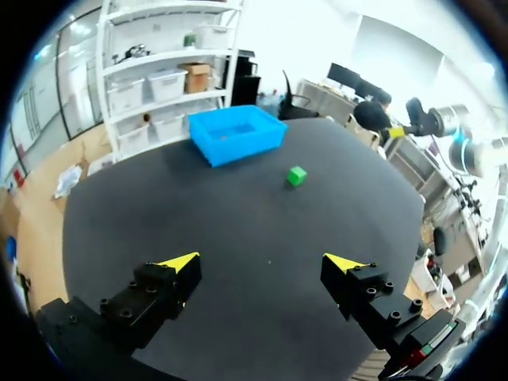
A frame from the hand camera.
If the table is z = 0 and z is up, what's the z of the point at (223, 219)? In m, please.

Approx. 0.000 m.

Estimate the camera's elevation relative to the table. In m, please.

Approx. 0.257 m.

